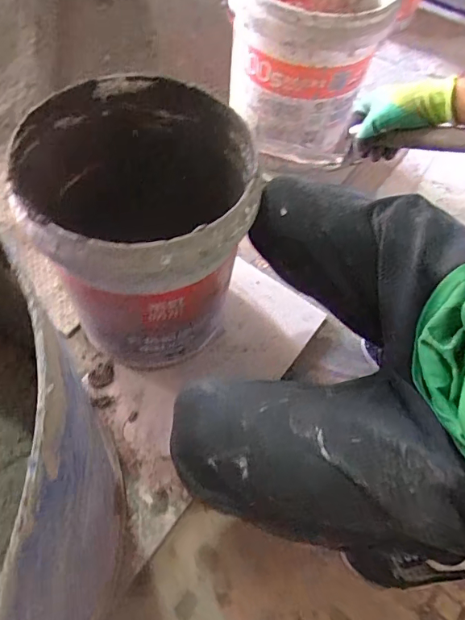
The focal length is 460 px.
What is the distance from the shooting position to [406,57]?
122.7 cm

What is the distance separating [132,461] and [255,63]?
0.715m

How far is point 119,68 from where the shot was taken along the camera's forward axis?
1081 mm

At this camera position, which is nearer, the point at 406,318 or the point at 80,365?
the point at 406,318

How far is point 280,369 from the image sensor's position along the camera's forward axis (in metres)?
0.815

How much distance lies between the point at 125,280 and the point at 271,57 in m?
0.520

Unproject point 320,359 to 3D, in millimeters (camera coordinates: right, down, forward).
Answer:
(156, 87, 833)

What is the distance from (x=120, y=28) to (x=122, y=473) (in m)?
0.971

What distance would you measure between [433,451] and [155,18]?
3.589 feet

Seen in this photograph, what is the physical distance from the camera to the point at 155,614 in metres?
0.632

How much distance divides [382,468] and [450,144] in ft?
1.284

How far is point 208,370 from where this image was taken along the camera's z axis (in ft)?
2.594

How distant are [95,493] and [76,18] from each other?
3.302 ft

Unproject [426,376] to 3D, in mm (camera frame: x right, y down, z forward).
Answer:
(204, 69, 499)

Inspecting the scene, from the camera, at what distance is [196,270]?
1.733 ft

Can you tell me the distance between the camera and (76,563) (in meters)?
0.623

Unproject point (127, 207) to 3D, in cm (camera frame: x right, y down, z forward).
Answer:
(-17.1, -16.7, 73.9)

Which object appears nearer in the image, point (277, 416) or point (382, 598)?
point (277, 416)

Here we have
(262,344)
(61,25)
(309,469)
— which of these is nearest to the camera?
(309,469)

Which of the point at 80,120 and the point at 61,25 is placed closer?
the point at 80,120

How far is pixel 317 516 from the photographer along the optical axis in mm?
482

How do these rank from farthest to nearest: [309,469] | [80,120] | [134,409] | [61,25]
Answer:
[61,25] > [134,409] > [80,120] > [309,469]

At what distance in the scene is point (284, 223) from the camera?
0.575 metres
